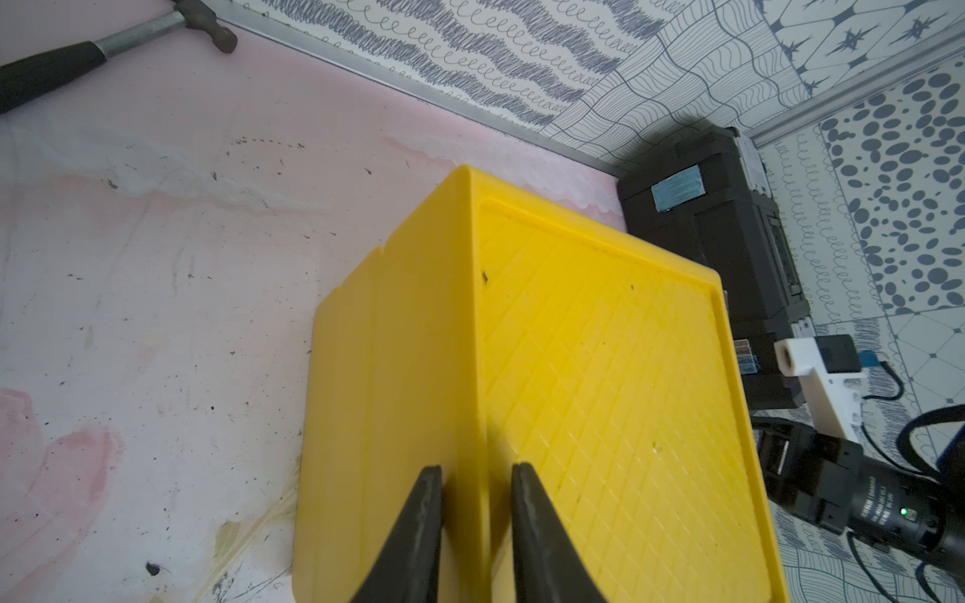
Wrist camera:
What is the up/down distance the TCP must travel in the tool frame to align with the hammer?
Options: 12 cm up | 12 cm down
12 cm up
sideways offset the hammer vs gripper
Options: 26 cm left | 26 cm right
26 cm left
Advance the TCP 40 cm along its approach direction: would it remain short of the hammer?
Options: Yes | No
No
